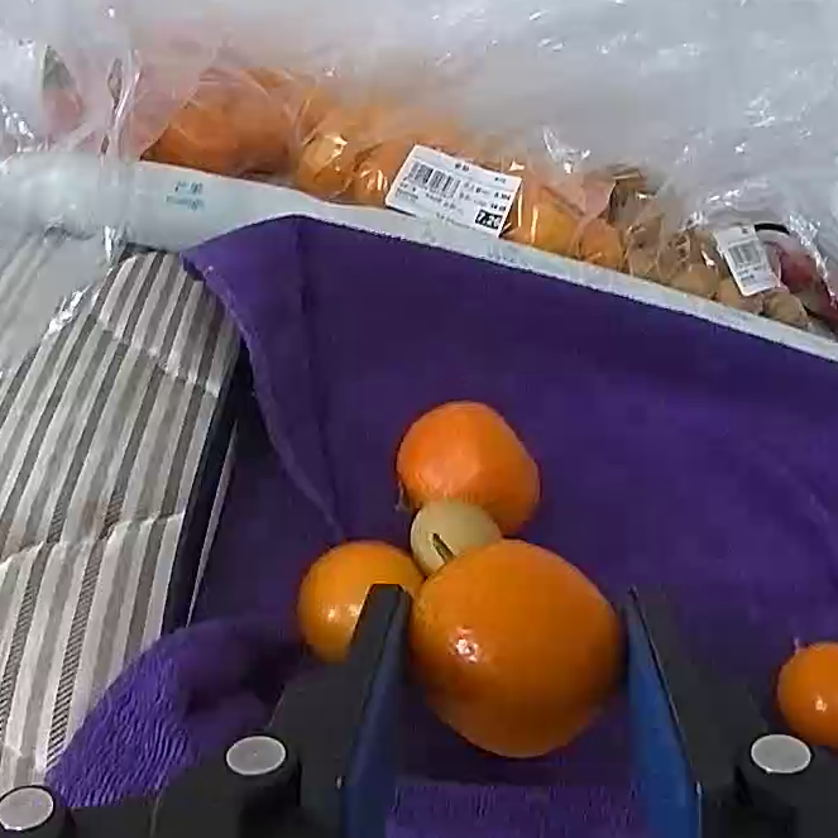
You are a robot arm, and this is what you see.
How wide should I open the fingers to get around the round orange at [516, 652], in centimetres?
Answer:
Approximately 3.1 cm
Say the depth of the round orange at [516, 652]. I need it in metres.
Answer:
Approximately 0.104 m
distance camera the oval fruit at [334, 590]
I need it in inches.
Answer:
Approximately 7.0 in
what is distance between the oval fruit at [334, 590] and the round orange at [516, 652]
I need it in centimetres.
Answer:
Approximately 8.5 cm
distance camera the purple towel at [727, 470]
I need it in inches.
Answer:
Approximately 11.8 in
